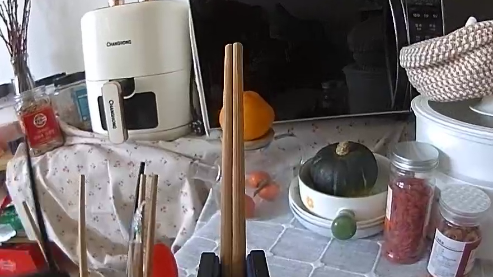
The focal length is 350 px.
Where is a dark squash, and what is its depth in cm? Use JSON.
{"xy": [345, 168], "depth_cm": 45.3}
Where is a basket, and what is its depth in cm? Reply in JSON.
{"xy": [473, 62], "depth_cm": 31.2}
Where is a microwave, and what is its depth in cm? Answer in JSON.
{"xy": [323, 39], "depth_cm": 53.4}
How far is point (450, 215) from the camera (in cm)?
29.5
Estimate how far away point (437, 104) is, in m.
0.387
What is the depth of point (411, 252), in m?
0.385
